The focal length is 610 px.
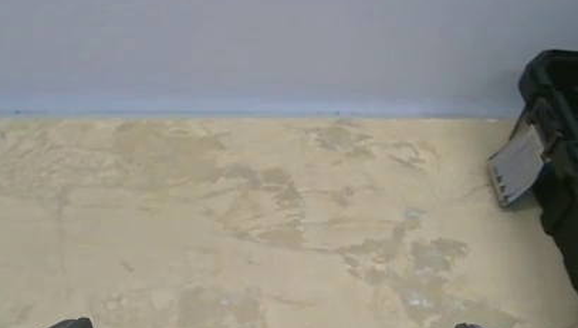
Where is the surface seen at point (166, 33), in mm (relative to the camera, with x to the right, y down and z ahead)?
(-118, -124, 612)

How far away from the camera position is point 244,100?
2.236 ft

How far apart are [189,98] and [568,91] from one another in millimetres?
408

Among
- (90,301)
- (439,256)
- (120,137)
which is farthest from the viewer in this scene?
(120,137)

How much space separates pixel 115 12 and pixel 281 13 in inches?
6.13

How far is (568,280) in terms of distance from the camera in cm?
57.3

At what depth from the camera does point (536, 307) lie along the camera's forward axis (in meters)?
0.547

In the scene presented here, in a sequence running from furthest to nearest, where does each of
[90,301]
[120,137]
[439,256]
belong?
[120,137]
[439,256]
[90,301]

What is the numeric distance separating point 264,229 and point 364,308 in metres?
0.120

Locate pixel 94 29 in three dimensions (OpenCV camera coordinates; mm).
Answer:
(-184, -126, 599)

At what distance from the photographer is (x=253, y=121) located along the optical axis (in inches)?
26.57

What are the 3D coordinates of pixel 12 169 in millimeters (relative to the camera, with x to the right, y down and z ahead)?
(-262, 6, 585)

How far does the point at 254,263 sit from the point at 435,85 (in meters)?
0.310

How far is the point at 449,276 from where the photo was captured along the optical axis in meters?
0.560

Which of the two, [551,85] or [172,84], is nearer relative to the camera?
[551,85]

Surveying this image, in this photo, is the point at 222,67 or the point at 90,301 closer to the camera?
the point at 90,301

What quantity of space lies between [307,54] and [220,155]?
13.8 cm

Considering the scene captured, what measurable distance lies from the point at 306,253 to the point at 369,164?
0.141m

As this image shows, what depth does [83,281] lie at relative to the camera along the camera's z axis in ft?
1.671

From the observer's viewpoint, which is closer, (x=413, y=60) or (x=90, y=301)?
(x=90, y=301)

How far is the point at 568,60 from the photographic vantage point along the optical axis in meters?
0.641

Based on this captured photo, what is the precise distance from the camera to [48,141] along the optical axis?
617mm

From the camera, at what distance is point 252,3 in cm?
60.0
